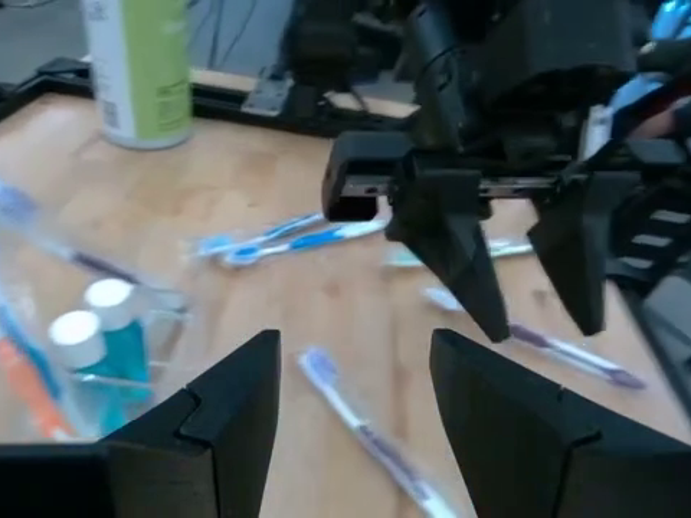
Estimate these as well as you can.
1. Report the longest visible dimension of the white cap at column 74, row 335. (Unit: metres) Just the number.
0.029
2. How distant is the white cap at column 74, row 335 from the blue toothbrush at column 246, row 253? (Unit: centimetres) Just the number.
21.2
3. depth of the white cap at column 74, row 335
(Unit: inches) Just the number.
9.1
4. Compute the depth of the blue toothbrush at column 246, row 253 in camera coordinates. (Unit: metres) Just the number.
0.429
